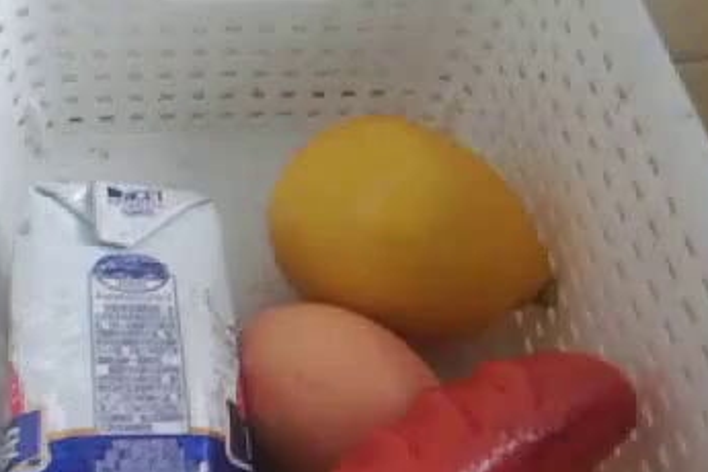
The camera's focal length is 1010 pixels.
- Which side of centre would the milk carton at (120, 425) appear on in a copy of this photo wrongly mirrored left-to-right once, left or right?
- right
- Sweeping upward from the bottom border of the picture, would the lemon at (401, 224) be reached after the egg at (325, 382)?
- yes
